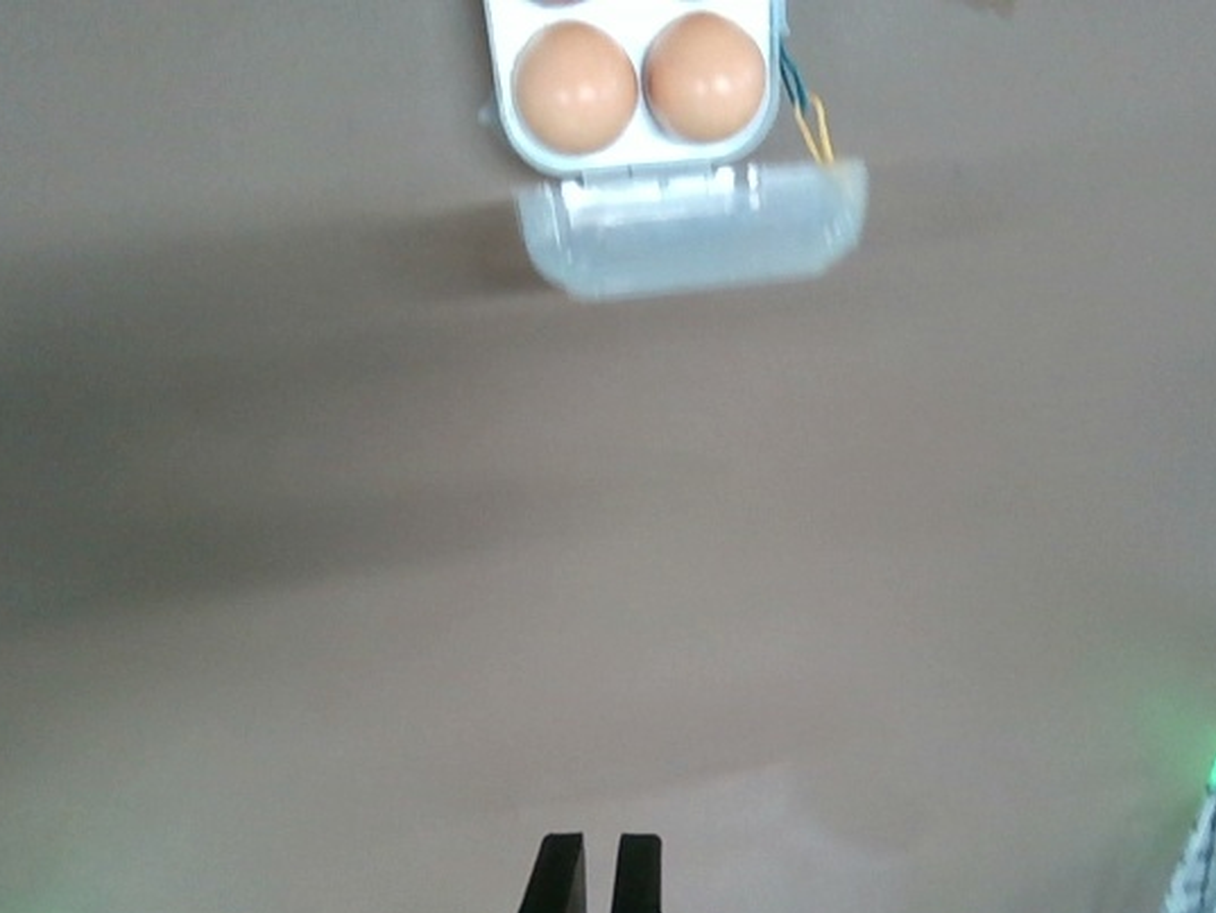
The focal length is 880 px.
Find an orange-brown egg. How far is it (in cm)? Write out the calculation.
Location: (574, 73)
Edges: (529, 43), (618, 133)
Size in pixels = sqrt((618 - 529)**2 + (133 - 43)**2) = 127 px
True size ~ 4.1 cm
Depth = focal length * true size / size in pixels = 880 * 4.1 / 127 = 28.4 cm
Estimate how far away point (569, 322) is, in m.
0.379
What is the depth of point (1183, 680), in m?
0.579
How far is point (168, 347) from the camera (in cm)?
35.2
